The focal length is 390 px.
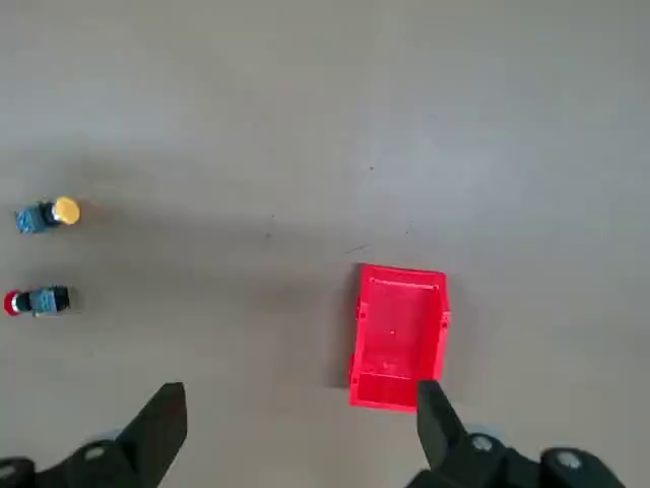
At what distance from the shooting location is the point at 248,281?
57.7 cm

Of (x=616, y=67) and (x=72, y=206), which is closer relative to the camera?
(x=616, y=67)

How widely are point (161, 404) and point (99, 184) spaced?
1.807 feet

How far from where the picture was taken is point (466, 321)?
0.559 metres

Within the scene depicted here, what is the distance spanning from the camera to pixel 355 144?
1.777ft

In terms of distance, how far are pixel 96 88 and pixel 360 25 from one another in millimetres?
382

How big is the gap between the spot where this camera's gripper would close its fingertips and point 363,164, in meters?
0.427

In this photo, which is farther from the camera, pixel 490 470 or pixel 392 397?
pixel 392 397

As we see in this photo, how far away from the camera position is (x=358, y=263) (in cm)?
56.1

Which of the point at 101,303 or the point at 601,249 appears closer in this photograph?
the point at 601,249

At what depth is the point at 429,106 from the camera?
528 mm

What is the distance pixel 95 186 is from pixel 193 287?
20.7 centimetres

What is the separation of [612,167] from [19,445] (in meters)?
0.990

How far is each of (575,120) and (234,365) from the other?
23.20 inches

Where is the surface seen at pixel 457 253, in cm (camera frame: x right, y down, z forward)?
(18.3, 1.1, 54.9)

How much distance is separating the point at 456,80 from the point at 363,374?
0.428 metres

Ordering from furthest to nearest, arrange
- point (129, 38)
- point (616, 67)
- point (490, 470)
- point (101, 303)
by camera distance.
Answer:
point (101, 303), point (129, 38), point (616, 67), point (490, 470)

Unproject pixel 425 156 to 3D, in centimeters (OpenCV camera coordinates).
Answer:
(13.5, -12.3, 53.7)

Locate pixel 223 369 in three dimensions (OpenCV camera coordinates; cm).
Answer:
(-15.6, 18.8, 59.7)

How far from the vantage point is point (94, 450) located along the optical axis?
0.096 meters

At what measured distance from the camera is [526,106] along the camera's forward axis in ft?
1.703

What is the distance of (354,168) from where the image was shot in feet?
1.789

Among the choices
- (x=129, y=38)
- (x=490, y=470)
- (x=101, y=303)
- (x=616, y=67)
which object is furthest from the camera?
(x=101, y=303)

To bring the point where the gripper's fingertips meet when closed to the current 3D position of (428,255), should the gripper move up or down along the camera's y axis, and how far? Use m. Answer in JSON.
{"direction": "up", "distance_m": 0.041}

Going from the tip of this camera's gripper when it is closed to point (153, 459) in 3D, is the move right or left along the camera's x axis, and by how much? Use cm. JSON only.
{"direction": "left", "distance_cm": 4.2}

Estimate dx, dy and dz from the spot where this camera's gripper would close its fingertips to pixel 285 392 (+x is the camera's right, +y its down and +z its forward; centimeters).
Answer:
(-5.3, 16.8, 43.8)

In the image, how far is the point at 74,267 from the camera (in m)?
0.595
